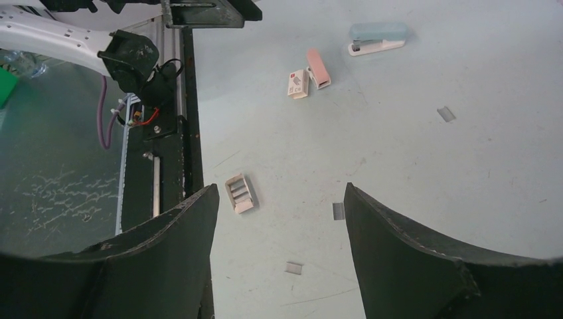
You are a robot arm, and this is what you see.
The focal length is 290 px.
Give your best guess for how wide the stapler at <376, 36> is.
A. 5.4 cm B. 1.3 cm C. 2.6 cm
A. 5.4 cm

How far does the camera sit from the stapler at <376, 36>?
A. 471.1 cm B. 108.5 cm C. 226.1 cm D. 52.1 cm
D. 52.1 cm

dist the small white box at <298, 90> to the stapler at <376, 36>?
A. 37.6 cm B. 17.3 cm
B. 17.3 cm

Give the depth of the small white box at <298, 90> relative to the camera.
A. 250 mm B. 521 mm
B. 521 mm

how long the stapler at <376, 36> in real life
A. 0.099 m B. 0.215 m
A. 0.099 m

